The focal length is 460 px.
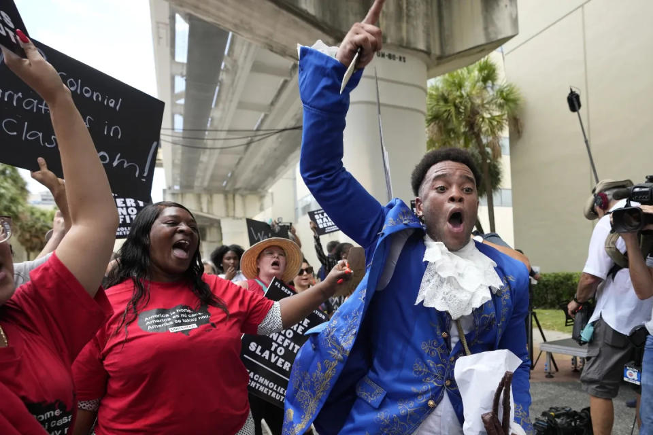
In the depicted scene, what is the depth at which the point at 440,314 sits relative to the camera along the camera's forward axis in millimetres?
1632

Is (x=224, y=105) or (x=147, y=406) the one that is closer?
(x=147, y=406)

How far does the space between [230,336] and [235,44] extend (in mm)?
7619

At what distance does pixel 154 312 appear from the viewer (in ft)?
6.64

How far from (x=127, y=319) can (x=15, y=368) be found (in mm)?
806

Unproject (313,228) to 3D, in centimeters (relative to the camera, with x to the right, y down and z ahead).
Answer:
(-19, 15, 669)

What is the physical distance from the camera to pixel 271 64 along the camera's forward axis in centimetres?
964

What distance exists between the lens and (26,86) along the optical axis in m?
2.49

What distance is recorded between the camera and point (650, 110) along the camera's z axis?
10.1m

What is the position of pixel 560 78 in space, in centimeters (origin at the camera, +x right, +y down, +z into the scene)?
(634, -378, 1248)

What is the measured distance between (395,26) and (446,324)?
721 centimetres

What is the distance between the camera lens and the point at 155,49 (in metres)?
8.96

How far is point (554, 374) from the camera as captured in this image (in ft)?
19.5

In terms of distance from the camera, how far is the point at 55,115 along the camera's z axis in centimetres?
126

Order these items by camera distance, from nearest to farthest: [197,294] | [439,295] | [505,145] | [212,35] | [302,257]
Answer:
[439,295] < [197,294] < [302,257] < [212,35] < [505,145]

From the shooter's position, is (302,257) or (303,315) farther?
(302,257)

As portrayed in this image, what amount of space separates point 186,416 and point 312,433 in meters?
2.53

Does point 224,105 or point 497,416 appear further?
point 224,105

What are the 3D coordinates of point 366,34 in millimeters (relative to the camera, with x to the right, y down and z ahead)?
(128, -592, 1484)

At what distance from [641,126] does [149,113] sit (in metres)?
11.1

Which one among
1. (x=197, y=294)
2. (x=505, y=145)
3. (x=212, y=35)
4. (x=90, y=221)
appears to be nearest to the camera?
(x=90, y=221)

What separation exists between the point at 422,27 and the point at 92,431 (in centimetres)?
800

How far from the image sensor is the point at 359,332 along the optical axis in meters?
1.68
